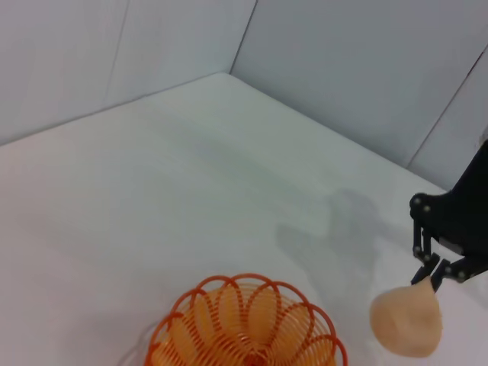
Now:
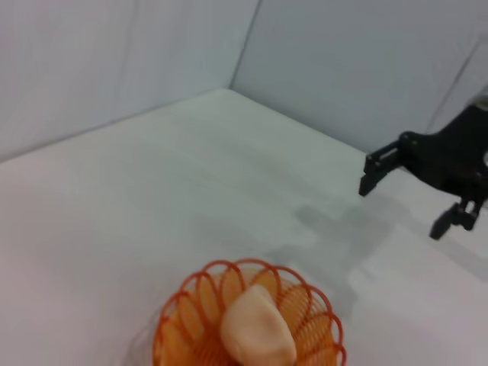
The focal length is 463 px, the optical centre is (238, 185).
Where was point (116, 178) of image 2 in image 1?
[106, 171]
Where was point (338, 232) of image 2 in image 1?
[339, 237]
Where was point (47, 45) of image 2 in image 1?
[35, 25]
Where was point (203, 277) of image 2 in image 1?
[198, 295]
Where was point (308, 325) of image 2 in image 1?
[309, 348]
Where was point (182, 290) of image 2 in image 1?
[175, 310]
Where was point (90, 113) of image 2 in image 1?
[80, 98]
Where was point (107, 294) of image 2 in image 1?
[92, 307]
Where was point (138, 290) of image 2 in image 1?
[126, 302]
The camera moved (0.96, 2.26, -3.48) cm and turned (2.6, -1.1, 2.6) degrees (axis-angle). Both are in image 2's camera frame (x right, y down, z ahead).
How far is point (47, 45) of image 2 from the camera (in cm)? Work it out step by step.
Match in image 1: (35, 25)
Lens distortion: small
With the camera's turn undone = (35, 25) rotated by (-2.6, 1.1, -2.6) degrees = (42, 58)
Disparity in y = 58 − 45 = 13 px
Pixels from centre = 58 − 185 = -127 px
Depth = (focal length × move down − pixels from centre × move ahead) / disparity = (463 × 2.26 − (-127) × (-3.48)) / 13 = (1046.38 − 441.96) / 13 = 604.42 / 13 = 46.5 cm
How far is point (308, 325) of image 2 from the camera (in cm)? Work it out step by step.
Match in image 1: (309, 348)
Lens distortion: small
With the camera's turn undone = (309, 348) rotated by (-2.6, 1.1, -2.6) degrees = (327, 369)
Disparity in y = 369 − 325 = 44 px
Pixels from centre = 369 − 185 = 184 px
Depth = (focal length × move down − pixels from centre × move ahead) / disparity = (463 × 2.26 − 184 × (-3.48)) / 44 = (1046.38 − (-640.32)) / 44 = 1686.7 / 44 = 38.3 cm
